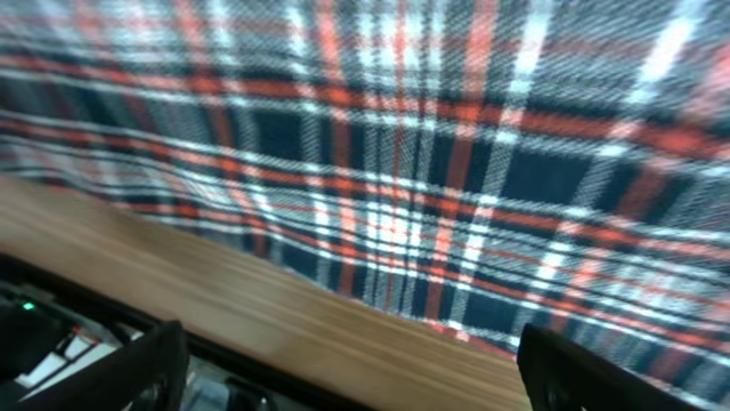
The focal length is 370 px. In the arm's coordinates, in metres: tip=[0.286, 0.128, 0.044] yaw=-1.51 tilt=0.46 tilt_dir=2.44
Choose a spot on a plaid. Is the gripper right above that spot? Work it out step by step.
Plaid: at (460, 153)
Where the gripper would land: (409, 208)
Offset right in the image ≈ 0.014 m
Offset up in the image ≈ 0.027 m
Image right, in the arm's axes = (cos(yaw), sin(yaw)) = (cos(-1.51), sin(-1.51)) = (0.061, -0.998)
Image up, in the arm's axes = (-sin(yaw), cos(yaw)) = (0.998, 0.061)
Move = offset right · image right + offset up · image up = 0.014 · (0.061, -0.998) + 0.027 · (0.998, 0.061) = (0.028, -0.012) m
Goal = tip + move = (0.286, 0.128) + (0.028, -0.012) = (0.314, 0.116) m
Distance to move = √(0.028² + (-0.012)²) = 0.030 m
Lined up (within 0.02 m)? 0.030 ≥ 0.02, so no
